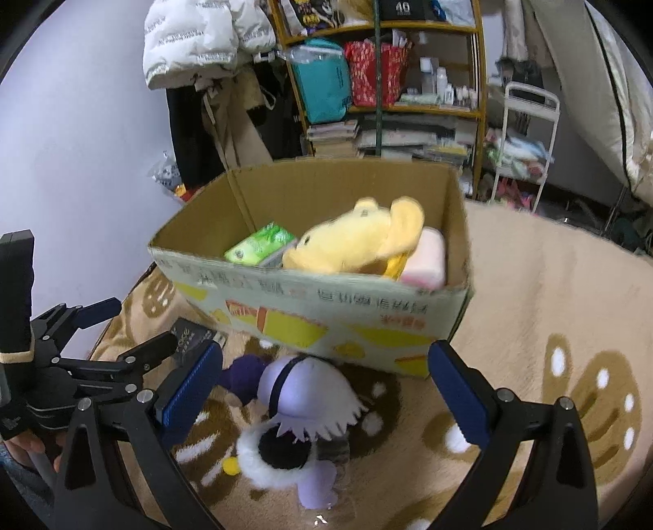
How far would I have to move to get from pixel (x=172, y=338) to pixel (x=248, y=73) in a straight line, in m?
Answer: 1.003 m
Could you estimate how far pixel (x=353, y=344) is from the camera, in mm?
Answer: 164 mm
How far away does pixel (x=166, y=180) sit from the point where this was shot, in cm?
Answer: 84.2 cm
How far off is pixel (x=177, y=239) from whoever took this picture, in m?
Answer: 0.213 m
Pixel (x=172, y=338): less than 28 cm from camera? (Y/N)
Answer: Y
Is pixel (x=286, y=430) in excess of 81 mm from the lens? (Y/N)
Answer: Y
